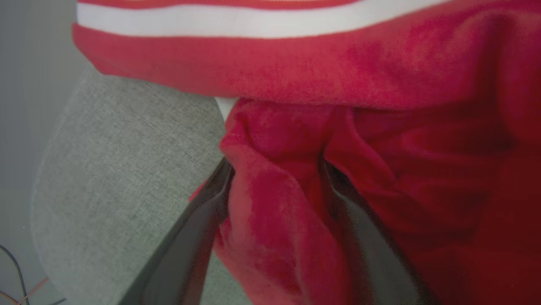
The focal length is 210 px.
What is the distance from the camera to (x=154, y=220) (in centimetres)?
9.8

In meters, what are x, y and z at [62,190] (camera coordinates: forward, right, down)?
(0.104, -0.110, 0.024)

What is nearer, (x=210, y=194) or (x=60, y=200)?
(x=210, y=194)

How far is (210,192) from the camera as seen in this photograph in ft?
0.262

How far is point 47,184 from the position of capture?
10.7 cm

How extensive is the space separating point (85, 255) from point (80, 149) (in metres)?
0.057

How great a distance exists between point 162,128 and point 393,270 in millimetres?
103

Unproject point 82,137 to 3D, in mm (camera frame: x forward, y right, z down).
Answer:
(101, -95, -4)

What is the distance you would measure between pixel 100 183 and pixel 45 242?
0.057 meters

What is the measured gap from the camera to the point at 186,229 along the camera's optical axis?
0.067 metres

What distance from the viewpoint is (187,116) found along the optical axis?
9.5 cm

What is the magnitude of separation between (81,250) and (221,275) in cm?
7.8

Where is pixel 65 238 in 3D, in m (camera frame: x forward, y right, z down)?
(0.106, -0.111, 0.050)

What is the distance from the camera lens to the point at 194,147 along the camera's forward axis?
9.5 centimetres

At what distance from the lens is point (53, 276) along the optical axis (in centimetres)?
11.1

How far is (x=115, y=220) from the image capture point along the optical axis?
0.100m

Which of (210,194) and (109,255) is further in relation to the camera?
(109,255)

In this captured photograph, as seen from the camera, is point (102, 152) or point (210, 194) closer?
point (210, 194)

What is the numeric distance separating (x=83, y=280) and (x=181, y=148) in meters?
0.096

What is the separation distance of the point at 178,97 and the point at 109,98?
0.036 meters

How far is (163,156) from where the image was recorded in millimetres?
96
